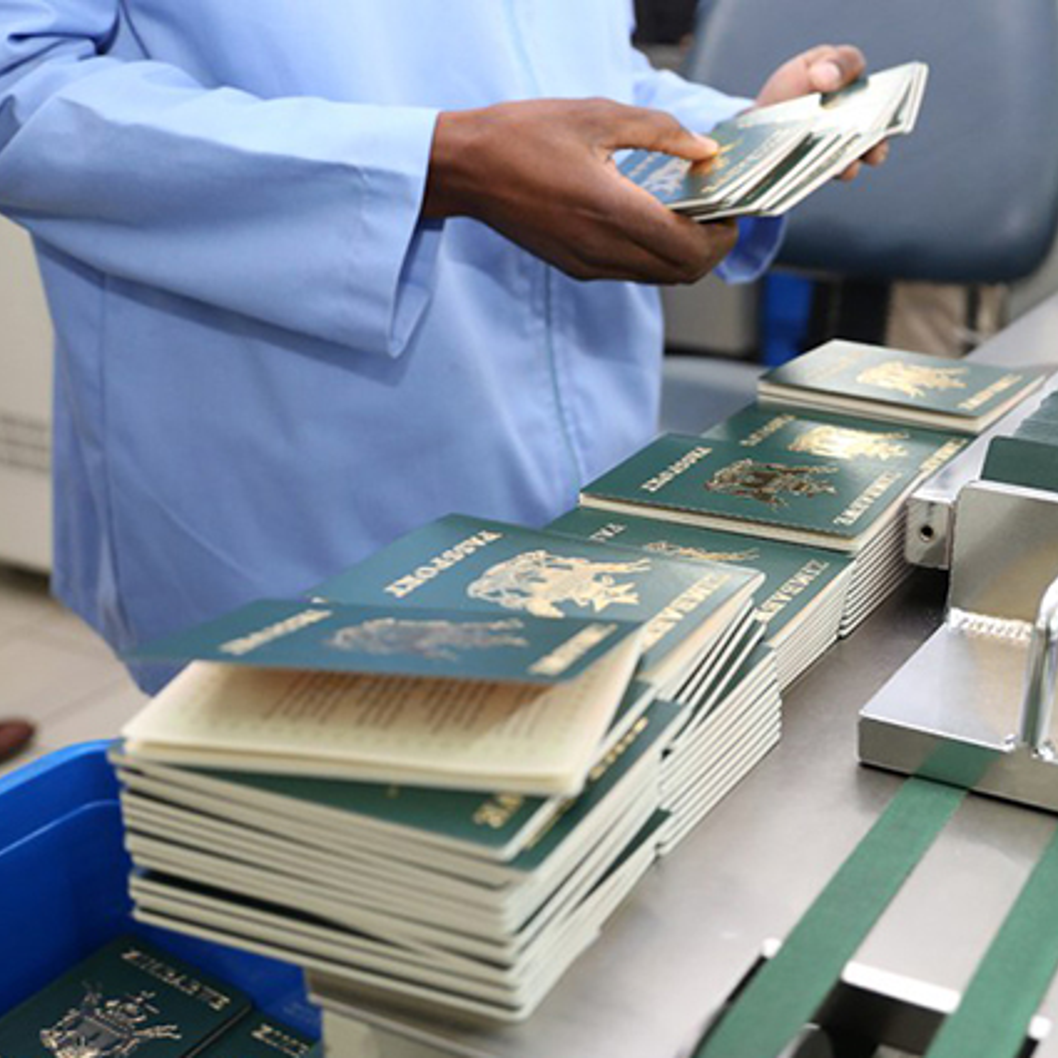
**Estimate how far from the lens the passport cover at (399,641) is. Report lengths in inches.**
23.2 in

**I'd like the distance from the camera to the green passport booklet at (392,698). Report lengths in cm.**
59.3 cm

